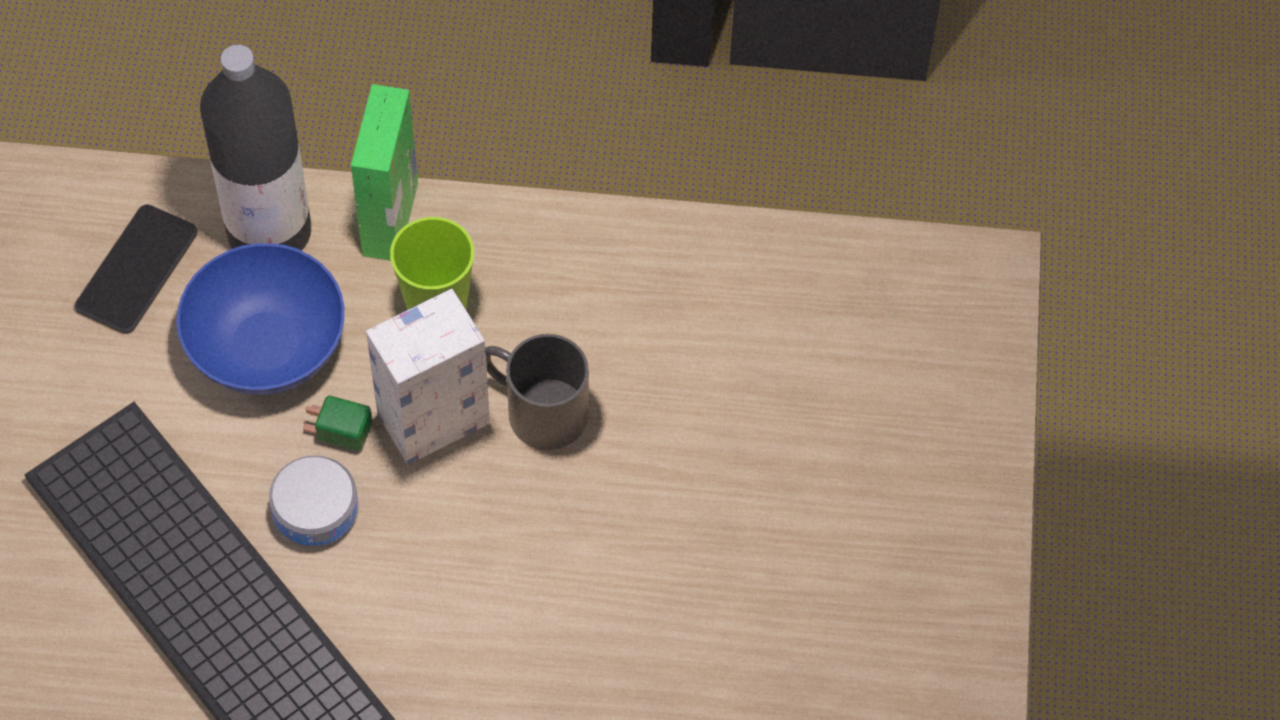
Query: How far is the phone located at [136, 269] from where the picture was taken?
Result: Estimated at 294 centimetres.
Query: What's the distance between the bottle located at [255, 154] and the phone located at [136, 269]?
Result: Best guess: 25 centimetres.
Query: The keyboard located at [196, 579] is less than 600 centimetres from camera, true? Answer yes or no.
Result: yes
Query: Report the depth value at the bottle located at [255, 154].
Result: The camera is 277 centimetres from the bottle located at [255, 154].
Query: Pick the farther one: the box located at [384, 170] or the spot at pixel [1163, 332].
Result: The spot at pixel [1163, 332] is farther.
Query: Please tell me the depth of the spot at pixel [264, 347] as seen from the camera.
Result: The depth is 291 centimetres.
Query: Say whether the spot at pixel [124, 409] is located less than 400 centimetres from the camera that shot this. Answer yes or no.
Result: yes
